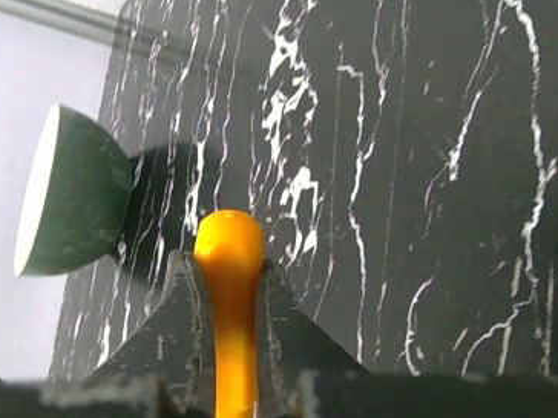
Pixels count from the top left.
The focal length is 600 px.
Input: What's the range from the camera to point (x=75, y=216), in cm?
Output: about 48 cm
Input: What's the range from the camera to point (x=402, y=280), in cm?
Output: about 19 cm
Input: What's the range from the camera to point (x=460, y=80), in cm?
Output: about 19 cm
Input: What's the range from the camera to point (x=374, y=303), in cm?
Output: about 20 cm
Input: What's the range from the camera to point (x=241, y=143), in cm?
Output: about 33 cm
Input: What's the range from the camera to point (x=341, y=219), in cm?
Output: about 23 cm
